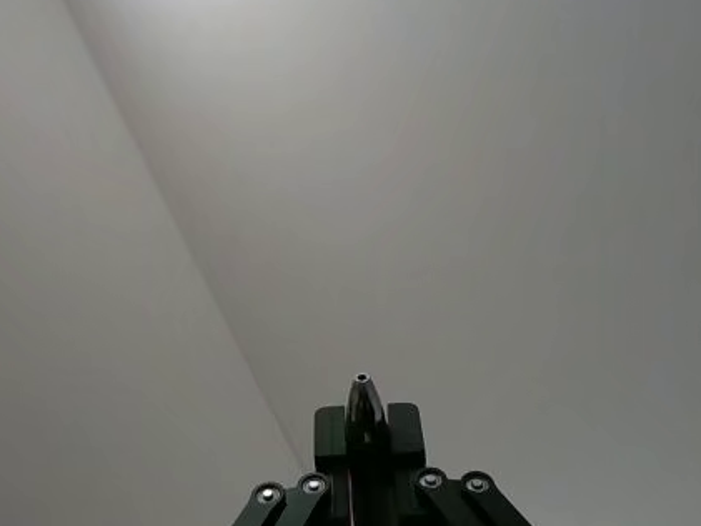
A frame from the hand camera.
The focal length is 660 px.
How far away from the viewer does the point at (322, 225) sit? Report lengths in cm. Roughly 70.5 cm.
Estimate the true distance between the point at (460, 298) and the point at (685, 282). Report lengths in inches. Roughly 8.2 in.
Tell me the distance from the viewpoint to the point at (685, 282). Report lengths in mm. Roughly 452 mm.
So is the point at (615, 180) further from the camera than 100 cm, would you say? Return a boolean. False
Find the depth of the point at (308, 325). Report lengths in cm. Roughly 81.4 cm.
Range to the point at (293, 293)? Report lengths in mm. Roughly 807 mm.
